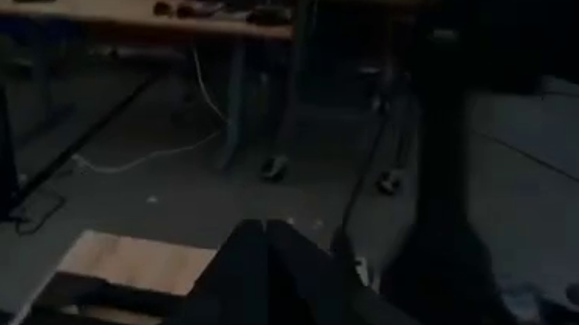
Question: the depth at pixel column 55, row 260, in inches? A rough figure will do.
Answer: 72 in

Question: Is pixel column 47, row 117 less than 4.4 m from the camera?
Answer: yes

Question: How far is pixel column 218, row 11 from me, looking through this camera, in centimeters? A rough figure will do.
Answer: 257 cm

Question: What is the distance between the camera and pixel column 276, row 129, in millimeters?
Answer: 2832 mm

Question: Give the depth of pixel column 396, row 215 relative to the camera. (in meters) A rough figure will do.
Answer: 2.40 m

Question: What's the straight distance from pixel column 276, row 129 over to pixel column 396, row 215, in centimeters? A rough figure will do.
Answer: 83 cm

